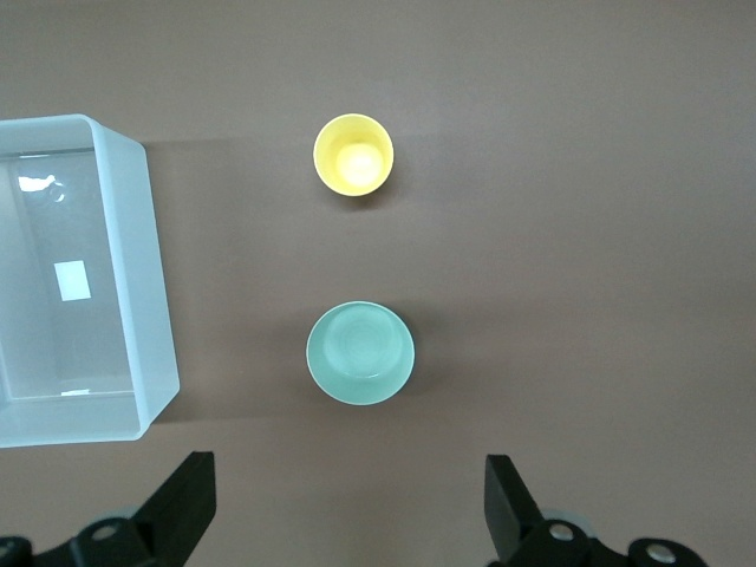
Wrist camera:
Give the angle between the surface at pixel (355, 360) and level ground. About 2 degrees.
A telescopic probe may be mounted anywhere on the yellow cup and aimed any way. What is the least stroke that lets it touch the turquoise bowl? About 4.8 in.
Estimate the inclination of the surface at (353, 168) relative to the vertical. About 89 degrees.
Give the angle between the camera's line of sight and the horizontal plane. About 81 degrees.
